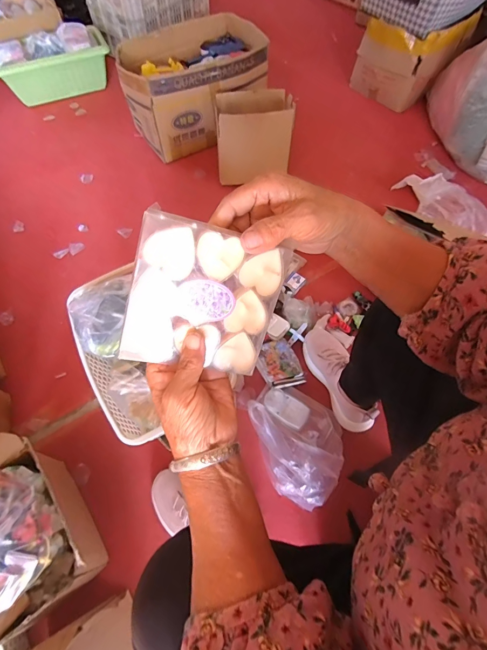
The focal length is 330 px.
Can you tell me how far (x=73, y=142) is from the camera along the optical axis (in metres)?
1.27

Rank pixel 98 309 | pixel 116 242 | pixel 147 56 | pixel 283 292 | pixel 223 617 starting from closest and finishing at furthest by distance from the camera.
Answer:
1. pixel 223 617
2. pixel 98 309
3. pixel 283 292
4. pixel 116 242
5. pixel 147 56

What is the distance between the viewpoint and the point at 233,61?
0.99 m

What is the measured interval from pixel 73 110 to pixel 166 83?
65.8 cm

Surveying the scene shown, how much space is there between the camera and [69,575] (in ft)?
1.84

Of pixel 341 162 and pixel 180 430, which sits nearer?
pixel 180 430

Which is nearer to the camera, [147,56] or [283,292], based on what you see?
[283,292]

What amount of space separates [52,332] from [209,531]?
81.7 cm

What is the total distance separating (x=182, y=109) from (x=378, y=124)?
0.77m

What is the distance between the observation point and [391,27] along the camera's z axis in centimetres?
113.7

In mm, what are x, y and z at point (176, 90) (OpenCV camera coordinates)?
(-210, -730, 987)

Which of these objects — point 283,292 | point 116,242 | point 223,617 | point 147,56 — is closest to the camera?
point 223,617

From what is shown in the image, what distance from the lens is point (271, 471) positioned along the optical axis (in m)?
0.71

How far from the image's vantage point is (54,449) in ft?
2.45

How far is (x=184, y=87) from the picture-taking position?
991 mm

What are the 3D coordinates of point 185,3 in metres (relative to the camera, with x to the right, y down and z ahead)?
(-0.260, -1.447, 1.413)

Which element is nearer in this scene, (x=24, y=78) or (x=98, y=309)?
(x=98, y=309)

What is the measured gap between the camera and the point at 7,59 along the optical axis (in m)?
1.21

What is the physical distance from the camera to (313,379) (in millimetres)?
814

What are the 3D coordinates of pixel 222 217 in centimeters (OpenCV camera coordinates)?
(-1.7, -8.6, 25.6)

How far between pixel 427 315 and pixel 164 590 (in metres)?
0.34

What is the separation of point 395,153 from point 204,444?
1.36m

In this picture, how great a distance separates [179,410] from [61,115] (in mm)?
1613
